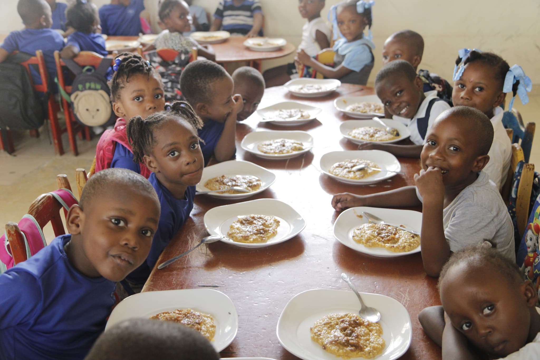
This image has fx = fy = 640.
Please tell me the depth of the white ceramic plate at (x=183, y=302) as seen from the camera. (Unit: cm) That's 128 cm.
Does the blue hair ribbon at (x=521, y=87) fall at a range of less than 100 cm from the camera? True or false? False.
distance the blue hair ribbon at (x=521, y=87) and the girl with braided hair at (x=168, y=172)
(Unit: cm) That's roughly 105 cm.
Taking depth into account, what's the distance between the white ceramic plate at (x=183, y=302) and the spoon on table at (x=182, y=254)? (Unit: cm) Looks like 16 cm.
Distance from camera to the boy in gray t-shirt at (x=450, y=190): does it exceed 300 cm? True or false? False.
